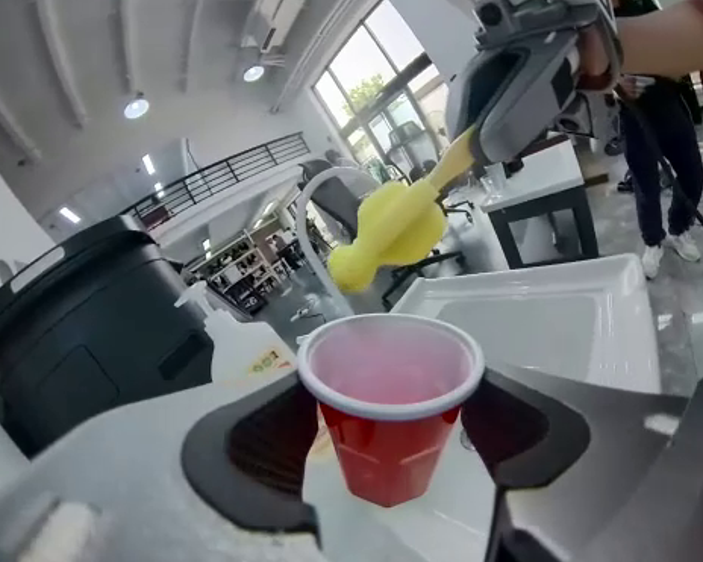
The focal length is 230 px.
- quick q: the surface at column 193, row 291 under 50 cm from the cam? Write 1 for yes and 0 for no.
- 1
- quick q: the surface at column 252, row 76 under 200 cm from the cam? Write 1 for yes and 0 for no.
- 0
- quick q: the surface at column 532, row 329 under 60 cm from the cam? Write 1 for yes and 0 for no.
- 1
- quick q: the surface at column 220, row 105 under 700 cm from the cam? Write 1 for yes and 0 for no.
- 1
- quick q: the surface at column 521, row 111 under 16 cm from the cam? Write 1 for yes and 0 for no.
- 1
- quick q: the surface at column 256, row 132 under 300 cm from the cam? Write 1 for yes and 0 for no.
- 0
